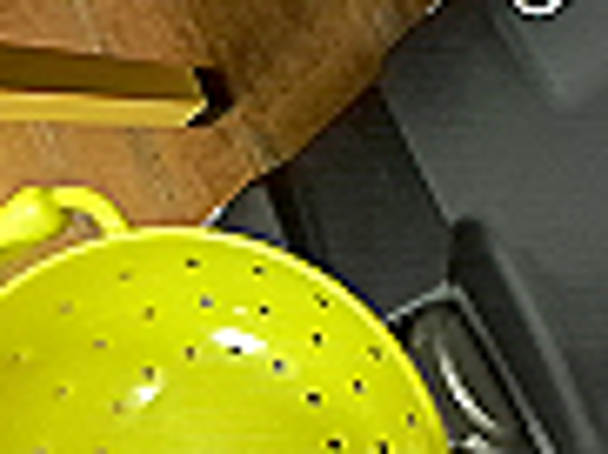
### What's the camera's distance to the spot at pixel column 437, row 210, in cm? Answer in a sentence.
The spot at pixel column 437, row 210 has a depth from the camera of 54.7 cm.

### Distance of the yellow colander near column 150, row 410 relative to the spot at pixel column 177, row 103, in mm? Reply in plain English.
Straight-line distance, the spot at pixel column 177, row 103 to the yellow colander near column 150, row 410: 907 mm.

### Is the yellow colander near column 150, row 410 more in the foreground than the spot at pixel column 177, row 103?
Yep.

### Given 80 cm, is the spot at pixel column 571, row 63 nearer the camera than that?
Yep.

